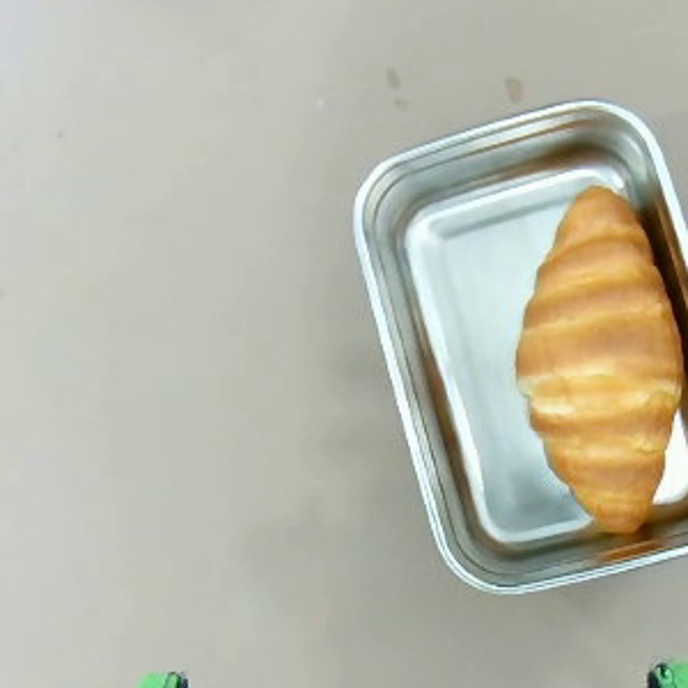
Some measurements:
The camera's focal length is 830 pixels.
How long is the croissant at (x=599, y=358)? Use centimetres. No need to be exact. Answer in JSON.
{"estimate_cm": 15}
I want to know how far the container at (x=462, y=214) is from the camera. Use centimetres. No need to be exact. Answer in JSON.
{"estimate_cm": 37}
